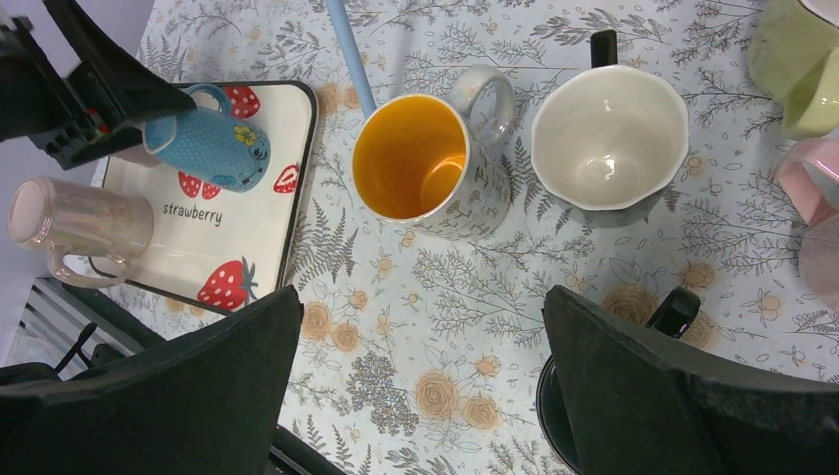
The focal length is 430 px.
1. In 'from the camera, the handle at pixel 482,76 is on the ___ of the blue mug at pixel 202,141', which option is correct, left or right?
right
2. Which direction, right or left, should a viewer glance to move from the handle at pixel 482,76 over to the blue mug at pixel 202,141 in this picture?
left
3. A list sorted from nearest to farthest from the camera puts the blue mug at pixel 202,141 before the handle at pixel 482,76. Is that order wrong or correct?
wrong
4. Cutting a taut straight cable from the camera to each object, which object, the blue mug at pixel 202,141 or the handle at pixel 482,76, gets the longer cable?
the blue mug
